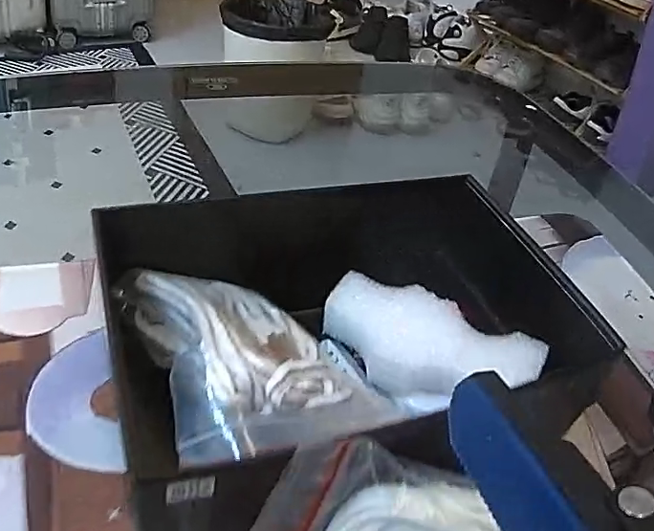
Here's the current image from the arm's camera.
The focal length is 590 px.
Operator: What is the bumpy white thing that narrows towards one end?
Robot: It looks like a piece of white packing foam.
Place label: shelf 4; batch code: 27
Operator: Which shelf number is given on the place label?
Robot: The place label gives shelf 4.
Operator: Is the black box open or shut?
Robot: The black box is open.
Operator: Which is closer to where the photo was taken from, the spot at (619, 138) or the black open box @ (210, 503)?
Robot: The black open box @ (210, 503)
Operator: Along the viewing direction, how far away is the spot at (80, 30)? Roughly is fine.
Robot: 63 in
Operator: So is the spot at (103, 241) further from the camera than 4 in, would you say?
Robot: Yes
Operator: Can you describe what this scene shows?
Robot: An open black box sits on a glass-topped table, holding a clear bag of pale cords and a piece of white foam. Another clear bag and a blue and black object are at the front edge of the view. Behind the table are a white bin, a shoe rack with shoes and part of a grey suitcase.
